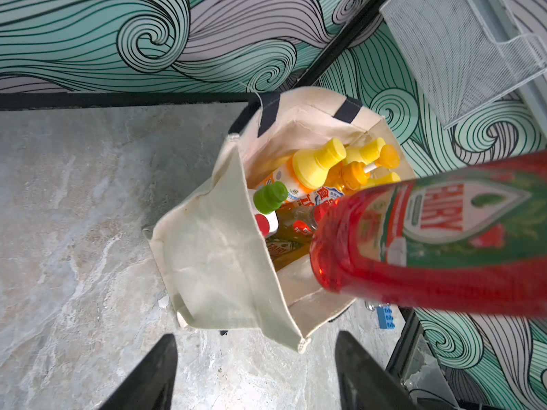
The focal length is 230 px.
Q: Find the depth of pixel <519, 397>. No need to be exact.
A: 63 centimetres
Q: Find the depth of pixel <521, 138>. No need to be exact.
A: 51 centimetres
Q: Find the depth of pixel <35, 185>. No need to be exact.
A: 27 centimetres
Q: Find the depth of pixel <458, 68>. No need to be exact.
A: 49 centimetres
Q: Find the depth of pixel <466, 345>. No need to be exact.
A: 67 centimetres
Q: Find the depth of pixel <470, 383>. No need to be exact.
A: 69 centimetres
